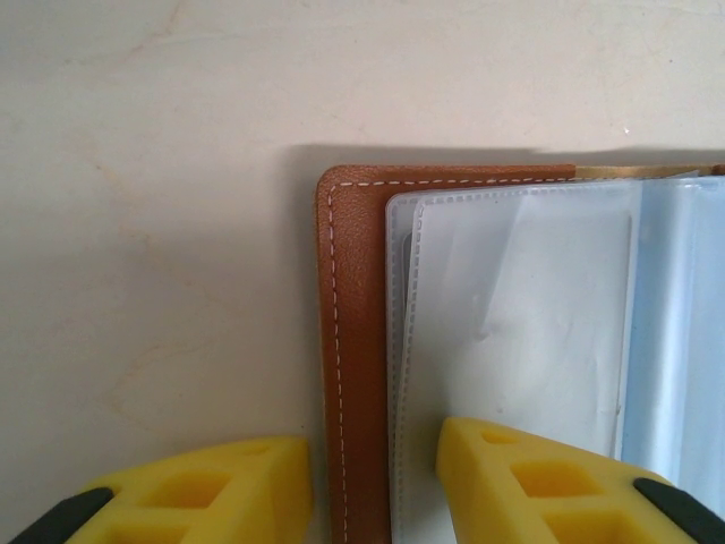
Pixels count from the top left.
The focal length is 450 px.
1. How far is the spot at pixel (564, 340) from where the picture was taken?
10.0 centimeters
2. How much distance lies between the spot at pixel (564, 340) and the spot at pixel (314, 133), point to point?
7.0 centimeters
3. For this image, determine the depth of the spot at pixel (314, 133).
7.8 centimeters
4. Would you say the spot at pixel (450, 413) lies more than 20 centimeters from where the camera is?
No
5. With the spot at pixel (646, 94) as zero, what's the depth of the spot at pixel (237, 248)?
-2.5 centimeters
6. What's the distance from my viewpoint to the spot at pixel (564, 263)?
9.7 centimeters
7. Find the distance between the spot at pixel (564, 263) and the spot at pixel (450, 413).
4.1 centimeters
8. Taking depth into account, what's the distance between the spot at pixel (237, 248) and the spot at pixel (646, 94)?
9.7 centimeters
